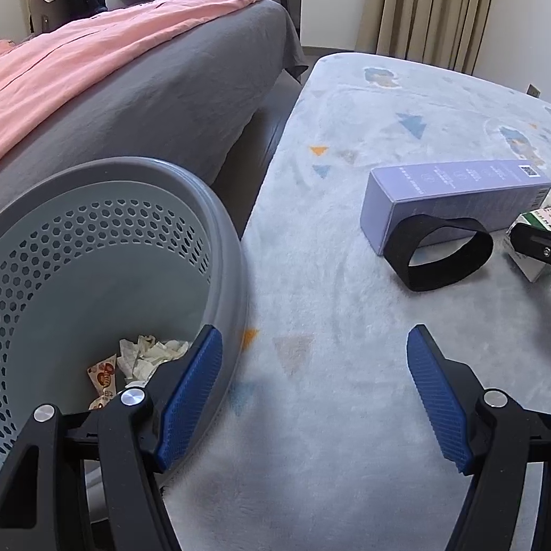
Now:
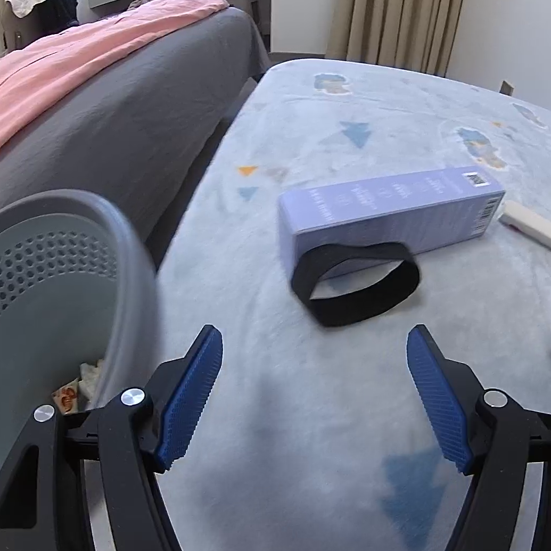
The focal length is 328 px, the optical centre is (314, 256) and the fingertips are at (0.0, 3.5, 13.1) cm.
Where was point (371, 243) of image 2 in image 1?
[451, 217]
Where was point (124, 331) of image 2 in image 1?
[222, 289]
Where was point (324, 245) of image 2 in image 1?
[416, 215]
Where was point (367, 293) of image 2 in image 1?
[446, 262]
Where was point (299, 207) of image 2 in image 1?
[393, 181]
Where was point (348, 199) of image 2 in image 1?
[432, 178]
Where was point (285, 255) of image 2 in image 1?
[366, 227]
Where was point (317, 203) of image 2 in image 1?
[408, 178]
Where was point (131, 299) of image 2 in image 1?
[226, 260]
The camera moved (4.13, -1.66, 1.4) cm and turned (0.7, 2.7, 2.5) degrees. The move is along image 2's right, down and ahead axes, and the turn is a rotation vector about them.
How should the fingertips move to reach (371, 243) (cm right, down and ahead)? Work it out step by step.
In image 1: (451, 217)
Lens distortion: too large to triangulate
Depth: about 17.5 cm
Right of the camera = (x - centre x) * depth / focal length = (371 - 314) * 17.5 / 328 = 3.0 cm
Down from the camera = (y - centre y) * depth / focal length = (243 - 256) * 17.5 / 328 = -0.7 cm
From the fingertips = (right, down, depth) - fingertips = (3.0, -0.7, 17.5) - (0.0, 3.5, 13.1) = (3.0, -4.2, 4.4) cm
Would closing now pinch that exact spot? no
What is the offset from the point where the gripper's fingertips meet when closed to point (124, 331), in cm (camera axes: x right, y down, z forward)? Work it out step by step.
In image 1: (222, 289)
Lens distortion: too large to triangulate
Depth: about 13.6 cm
Right of the camera: about -9.2 cm
Down from the camera: about 3.6 cm
From the fingertips = (right, down, depth) - fingertips = (-9.2, 3.6, 13.6) - (0.0, 3.5, 13.1) = (-9.2, 0.1, 0.5) cm
Would closing now pinch that exact spot? no
